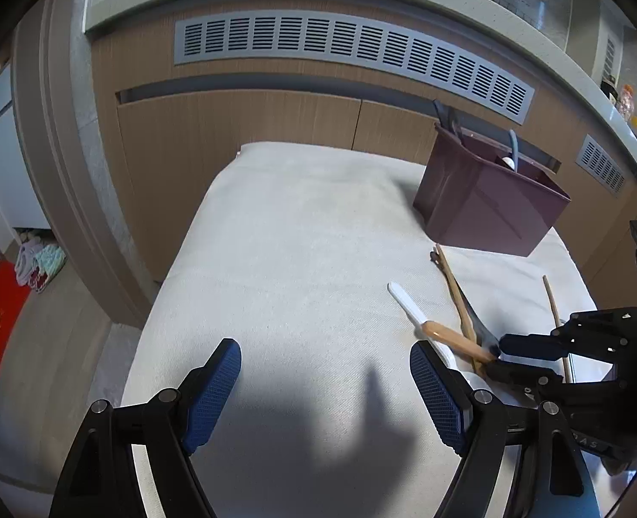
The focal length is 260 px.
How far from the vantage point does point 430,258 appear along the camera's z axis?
0.237m

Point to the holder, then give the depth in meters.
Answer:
(485, 204), 0.211 meters

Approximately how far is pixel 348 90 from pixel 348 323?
13.22 inches

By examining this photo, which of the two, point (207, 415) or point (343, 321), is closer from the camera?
point (207, 415)

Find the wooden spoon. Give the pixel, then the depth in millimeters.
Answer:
(451, 338), 165 millimeters

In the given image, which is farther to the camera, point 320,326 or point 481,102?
point 481,102

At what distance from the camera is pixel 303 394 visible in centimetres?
14.1

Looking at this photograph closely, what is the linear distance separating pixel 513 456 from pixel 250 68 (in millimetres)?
521

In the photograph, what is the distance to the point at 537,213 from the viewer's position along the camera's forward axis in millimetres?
213

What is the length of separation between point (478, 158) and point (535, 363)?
17.5 cm

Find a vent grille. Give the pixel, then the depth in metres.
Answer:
[348,46], 0.277 metres

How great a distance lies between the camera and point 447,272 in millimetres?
221

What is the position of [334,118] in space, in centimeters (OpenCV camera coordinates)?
(2.3, -21.5, 36.2)

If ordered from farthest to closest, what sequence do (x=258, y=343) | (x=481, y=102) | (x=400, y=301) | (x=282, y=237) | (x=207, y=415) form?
(x=481, y=102)
(x=282, y=237)
(x=400, y=301)
(x=258, y=343)
(x=207, y=415)

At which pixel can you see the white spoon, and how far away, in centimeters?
(404, 302), 19.7 centimeters

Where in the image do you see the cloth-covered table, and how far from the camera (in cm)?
(302,237), 23.4 cm

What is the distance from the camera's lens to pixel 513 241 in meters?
0.248

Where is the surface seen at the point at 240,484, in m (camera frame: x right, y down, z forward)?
(-0.043, 0.120, 0.097)

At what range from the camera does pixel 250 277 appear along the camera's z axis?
19.7 centimetres

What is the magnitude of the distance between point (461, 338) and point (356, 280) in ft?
0.310

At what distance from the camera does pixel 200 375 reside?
0.084 meters

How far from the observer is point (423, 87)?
0.310 meters
